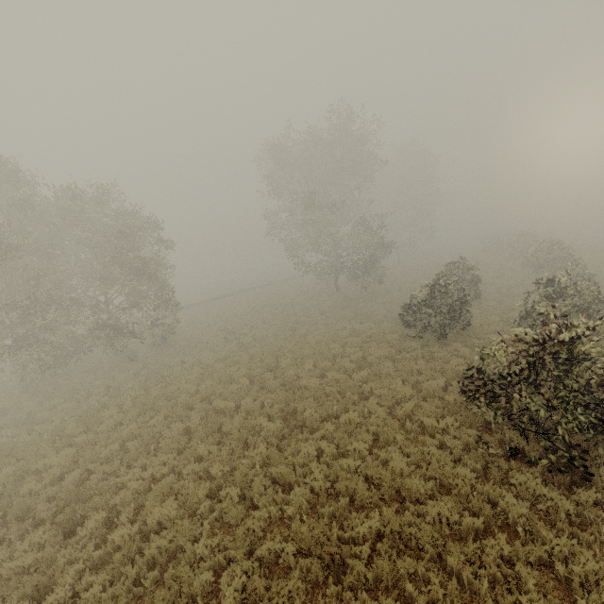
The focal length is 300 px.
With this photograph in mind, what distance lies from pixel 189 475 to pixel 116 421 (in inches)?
228

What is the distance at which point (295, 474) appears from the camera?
28.5 ft

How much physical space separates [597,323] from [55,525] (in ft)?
45.8

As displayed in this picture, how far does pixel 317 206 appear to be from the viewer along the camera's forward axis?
2647cm

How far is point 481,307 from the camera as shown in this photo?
2003 cm

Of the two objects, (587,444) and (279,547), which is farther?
(587,444)

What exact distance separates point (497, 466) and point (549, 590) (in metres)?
2.88

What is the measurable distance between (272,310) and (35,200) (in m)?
19.2

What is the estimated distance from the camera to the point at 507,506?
6484 mm

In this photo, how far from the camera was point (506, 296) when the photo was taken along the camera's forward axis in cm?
2230

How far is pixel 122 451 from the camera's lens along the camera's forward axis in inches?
439

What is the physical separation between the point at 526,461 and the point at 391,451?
3.36m

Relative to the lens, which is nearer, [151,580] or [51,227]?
[151,580]

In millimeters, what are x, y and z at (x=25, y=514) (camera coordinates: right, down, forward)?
(-7703, 5918, 8398)

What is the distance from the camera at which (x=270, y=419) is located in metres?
11.7

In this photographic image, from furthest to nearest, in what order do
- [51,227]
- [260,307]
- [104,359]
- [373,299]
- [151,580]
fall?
[260,307] → [373,299] → [104,359] → [51,227] → [151,580]

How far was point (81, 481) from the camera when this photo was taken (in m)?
9.76

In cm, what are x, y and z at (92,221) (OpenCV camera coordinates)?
(-1348, -520, 1947)

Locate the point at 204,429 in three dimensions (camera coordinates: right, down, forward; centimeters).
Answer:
(-351, 460, 1087)

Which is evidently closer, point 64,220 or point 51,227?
point 51,227

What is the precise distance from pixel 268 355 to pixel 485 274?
26012 millimetres

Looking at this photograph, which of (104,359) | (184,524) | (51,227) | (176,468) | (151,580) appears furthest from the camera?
(104,359)
